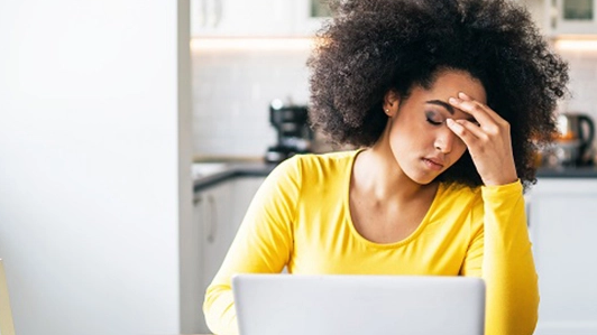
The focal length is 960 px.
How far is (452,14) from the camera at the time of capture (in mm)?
1737

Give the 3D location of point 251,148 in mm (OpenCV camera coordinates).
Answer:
(-235, -96, 4869)

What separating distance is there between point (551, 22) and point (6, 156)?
2.70 m

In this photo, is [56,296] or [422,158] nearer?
[422,158]

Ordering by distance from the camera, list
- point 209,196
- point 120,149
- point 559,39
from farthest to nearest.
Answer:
point 559,39 → point 209,196 → point 120,149

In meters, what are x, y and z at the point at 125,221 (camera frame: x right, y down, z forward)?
(-0.48, 0.15, 2.70)

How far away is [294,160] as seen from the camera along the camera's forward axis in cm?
190

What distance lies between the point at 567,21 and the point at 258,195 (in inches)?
117

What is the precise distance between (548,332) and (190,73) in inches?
85.9

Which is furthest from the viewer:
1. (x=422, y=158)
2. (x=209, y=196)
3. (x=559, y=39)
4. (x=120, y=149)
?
(x=559, y=39)

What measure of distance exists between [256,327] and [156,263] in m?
1.57

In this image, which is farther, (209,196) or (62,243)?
(209,196)

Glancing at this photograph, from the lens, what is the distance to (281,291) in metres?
1.15

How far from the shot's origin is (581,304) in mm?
4162

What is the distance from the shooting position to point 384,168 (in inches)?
73.5

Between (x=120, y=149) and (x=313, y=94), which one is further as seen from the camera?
(x=120, y=149)

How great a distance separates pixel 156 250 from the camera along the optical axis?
2.70 meters

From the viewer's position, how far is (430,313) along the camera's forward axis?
3.74ft

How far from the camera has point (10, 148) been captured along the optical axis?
2.71 metres

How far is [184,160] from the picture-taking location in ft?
9.01

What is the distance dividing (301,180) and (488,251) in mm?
422

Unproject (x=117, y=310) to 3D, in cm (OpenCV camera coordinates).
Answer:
(-51, 41, 273)

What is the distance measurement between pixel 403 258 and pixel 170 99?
1.11 metres
